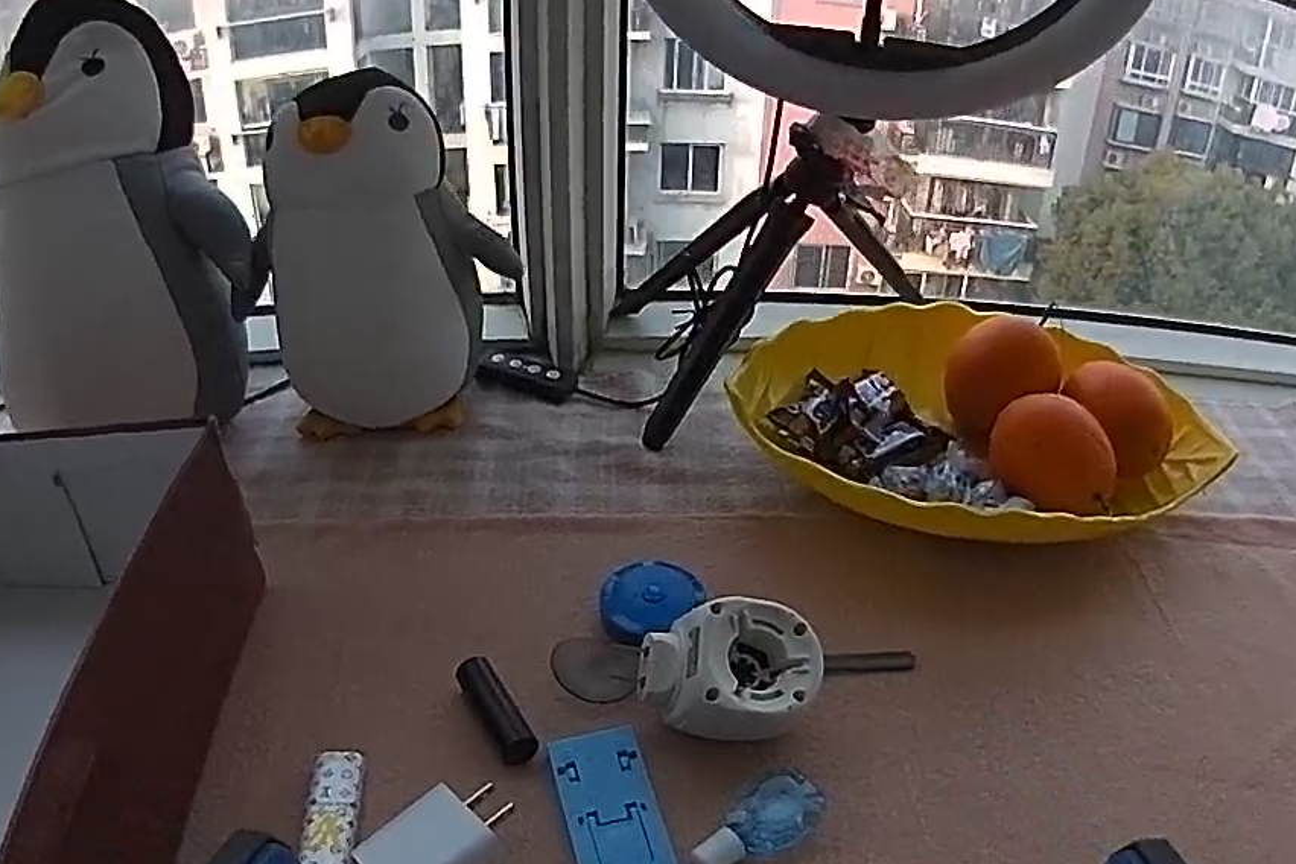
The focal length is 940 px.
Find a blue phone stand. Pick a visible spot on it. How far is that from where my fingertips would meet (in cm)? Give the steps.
Where the fingertips would meet: pixel (705, 826), depth ~ 12.9 cm
Blue phone stand: pixel (610, 819), depth ~ 35.7 cm
Ahead = object depth - fingertip depth = 35.7 - 12.9 = 22.8 cm
Right of the fingertips ~ -3.5 cm
Down from the fingertips ~ 6.1 cm
Distance = sqrt(ahead**2 + right**2 + down**2) = sqrt(22.8**2 + (-3.5)**2 + 6.1**2) = 23.9 cm
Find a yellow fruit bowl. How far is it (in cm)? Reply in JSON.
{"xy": [1181, 489], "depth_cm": 50.2}
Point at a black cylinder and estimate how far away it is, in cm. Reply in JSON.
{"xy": [496, 709], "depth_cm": 38.3}
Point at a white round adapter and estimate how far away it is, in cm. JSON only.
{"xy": [740, 667], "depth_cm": 38.9}
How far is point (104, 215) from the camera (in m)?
0.43
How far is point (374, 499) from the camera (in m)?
0.50
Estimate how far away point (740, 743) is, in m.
0.39
